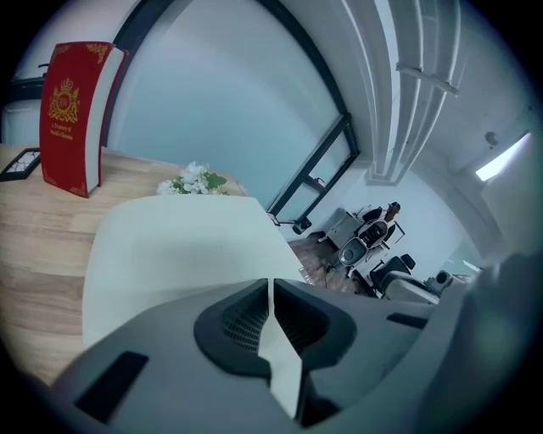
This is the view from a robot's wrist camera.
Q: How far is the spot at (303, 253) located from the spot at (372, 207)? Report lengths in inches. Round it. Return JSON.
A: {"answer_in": 75}
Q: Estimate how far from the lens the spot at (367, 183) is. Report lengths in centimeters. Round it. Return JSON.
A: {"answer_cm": 243}
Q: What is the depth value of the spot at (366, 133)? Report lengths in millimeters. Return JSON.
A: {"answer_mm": 1129}
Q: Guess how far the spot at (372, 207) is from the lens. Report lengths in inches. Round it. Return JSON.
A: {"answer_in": 93}
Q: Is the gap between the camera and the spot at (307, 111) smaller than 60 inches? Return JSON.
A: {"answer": true}
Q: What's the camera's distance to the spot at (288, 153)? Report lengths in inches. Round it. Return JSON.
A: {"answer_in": 45}
